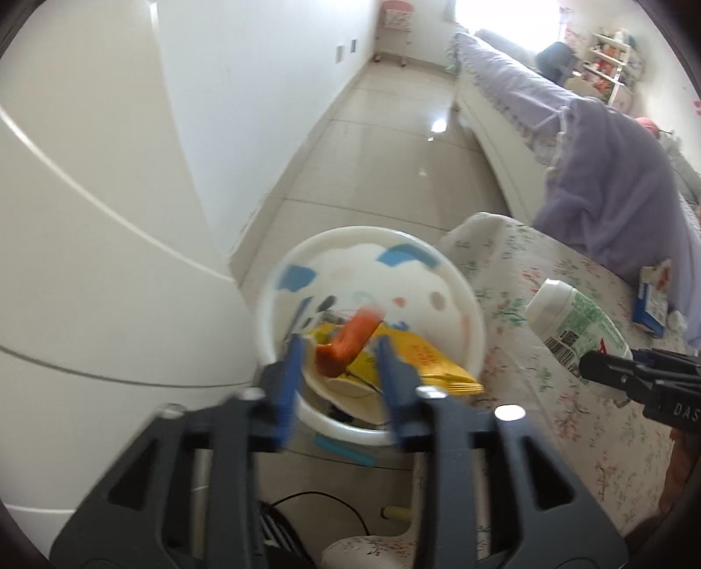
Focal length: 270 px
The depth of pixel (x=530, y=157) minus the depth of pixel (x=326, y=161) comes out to -0.27 metres.
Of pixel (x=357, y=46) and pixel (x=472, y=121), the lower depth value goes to pixel (x=472, y=121).
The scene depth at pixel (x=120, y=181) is 0.11 metres.
